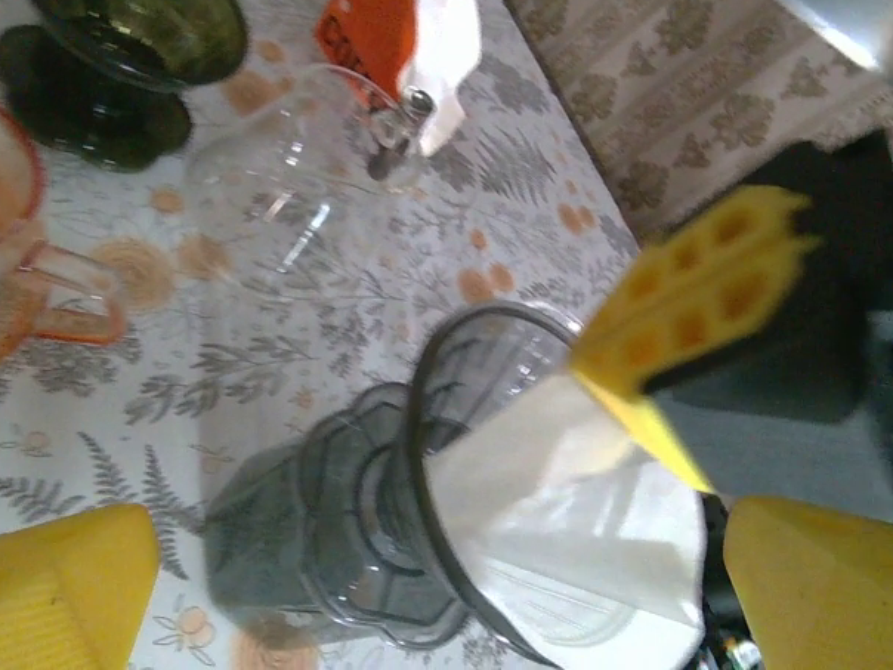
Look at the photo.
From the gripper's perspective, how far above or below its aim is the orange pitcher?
up 0.5 centimeters

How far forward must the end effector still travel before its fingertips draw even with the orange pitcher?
about 10.6 centimeters

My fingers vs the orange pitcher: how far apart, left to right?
left 14.2 centimeters

